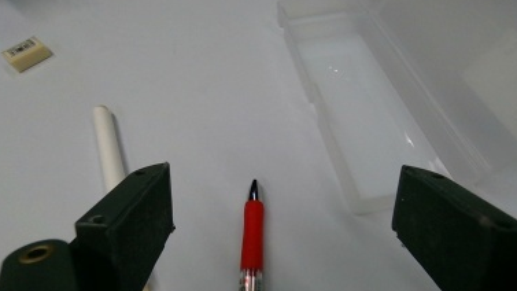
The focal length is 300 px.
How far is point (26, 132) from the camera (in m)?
0.231
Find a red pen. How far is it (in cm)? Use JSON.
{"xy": [253, 245], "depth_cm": 16.1}
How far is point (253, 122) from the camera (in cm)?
22.0
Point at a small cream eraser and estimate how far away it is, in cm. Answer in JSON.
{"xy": [28, 52], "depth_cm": 27.1}
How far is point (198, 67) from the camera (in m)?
0.259
